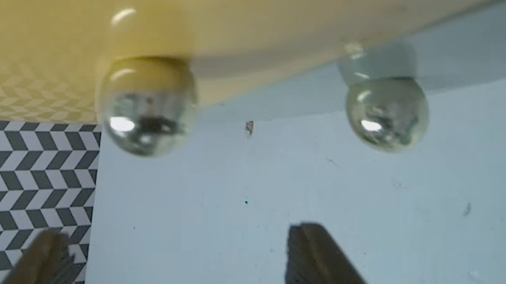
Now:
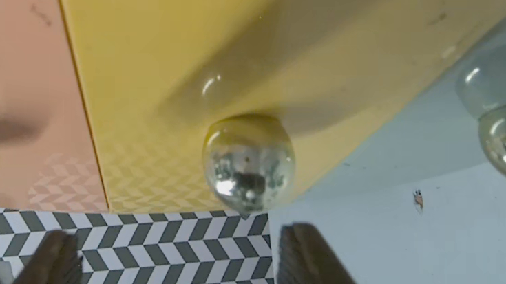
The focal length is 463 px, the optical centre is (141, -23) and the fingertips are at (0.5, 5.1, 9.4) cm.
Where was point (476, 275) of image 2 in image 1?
[284, 194]
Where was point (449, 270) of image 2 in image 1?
[260, 187]
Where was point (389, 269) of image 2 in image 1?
[209, 179]
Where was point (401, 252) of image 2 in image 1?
[225, 167]
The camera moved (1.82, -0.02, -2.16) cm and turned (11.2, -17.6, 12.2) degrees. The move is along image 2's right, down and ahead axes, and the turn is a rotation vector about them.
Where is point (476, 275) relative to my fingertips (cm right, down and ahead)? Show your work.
Match in image 1: (284, 194)
Lens distortion: small, but non-square pixels can throw off triangulation
Estimated depth ≈ 20.8 cm
Right of the camera ≈ 15.0 cm
Down from the camera ≈ 12.6 cm
Offset = (right, down, depth) - fingertips = (15.0, 12.6, 20.8) - (0.5, 5.1, 9.4) = (14.5, 7.5, 11.4) cm
Between the fingers? no
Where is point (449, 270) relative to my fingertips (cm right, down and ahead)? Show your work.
Match in image 1: (260, 187)
Lens distortion: small, but non-square pixels can throw off triangulation
Estimated depth ≈ 22.6 cm
Right of the camera ≈ 15.0 cm
Down from the camera ≈ 13.4 cm
Offset = (right, down, depth) - fingertips = (15.0, 13.4, 22.6) - (0.5, 5.1, 9.4) = (14.5, 8.3, 13.2) cm
Between the fingers? no
